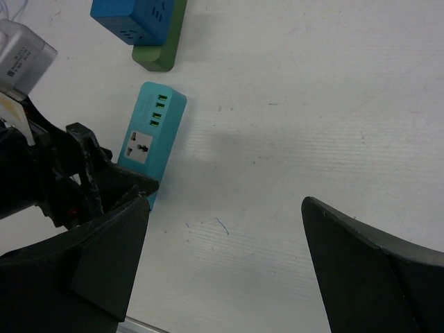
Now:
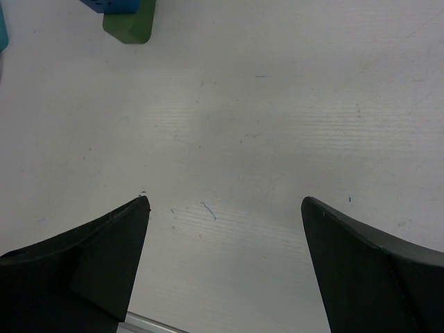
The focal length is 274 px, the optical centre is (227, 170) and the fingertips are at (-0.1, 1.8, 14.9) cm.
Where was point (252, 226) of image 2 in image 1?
[262, 241]
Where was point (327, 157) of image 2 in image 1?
[333, 178]
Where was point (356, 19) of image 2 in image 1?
[360, 56]
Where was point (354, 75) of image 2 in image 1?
[359, 106]
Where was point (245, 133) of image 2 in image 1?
[258, 155]
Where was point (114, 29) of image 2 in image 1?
[142, 59]
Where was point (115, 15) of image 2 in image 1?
[143, 47]
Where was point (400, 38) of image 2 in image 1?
[400, 74]
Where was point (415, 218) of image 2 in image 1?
[416, 237]
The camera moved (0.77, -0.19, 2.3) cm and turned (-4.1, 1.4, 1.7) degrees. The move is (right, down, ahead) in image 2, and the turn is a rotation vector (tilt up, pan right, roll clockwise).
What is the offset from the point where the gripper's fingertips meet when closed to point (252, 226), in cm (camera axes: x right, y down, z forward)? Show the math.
Same point in image 1: (262, 241)
Lens distortion: small
Corrected for the turn = (262, 241) rotated by (4.1, -1.4, -1.7) degrees = (256, 219)
Disparity in y = 219 - 226 = -7 px, too small to triangulate
Estimated depth ≈ 26.6 cm
Right of the camera = (x - centre x) * depth / focal length = (252 - 227) * 26.6 / 274 = 2.4 cm
Down from the camera = (y - centre y) * depth / focal length = (226 - 170) * 26.6 / 274 = 5.4 cm
From the fingertips = (right, down, depth) - fingertips = (2.4, 5.4, 26.6) - (-0.1, 1.8, 14.9) = (2.5, 3.6, 11.7) cm
Is that point where the fingertips would close? no
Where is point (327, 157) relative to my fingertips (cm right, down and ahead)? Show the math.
Same point in image 1: (333, 178)
Lens distortion: small
Corrected for the turn = (333, 178) rotated by (4.1, -1.4, -1.7) degrees = (325, 155)
Disparity in x = 325 - 327 = -2 px, too small to triangulate
Estimated depth ≈ 24.2 cm
Right of the camera = (x - centre x) * depth / focal length = (327 - 227) * 24.2 / 274 = 8.8 cm
Down from the camera = (y - centre y) * depth / focal length = (157 - 170) * 24.2 / 274 = -1.1 cm
From the fingertips = (right, down, depth) - fingertips = (8.8, -1.1, 24.2) - (-0.1, 1.8, 14.9) = (8.9, -2.9, 9.3) cm
Is that point where the fingertips would close? no
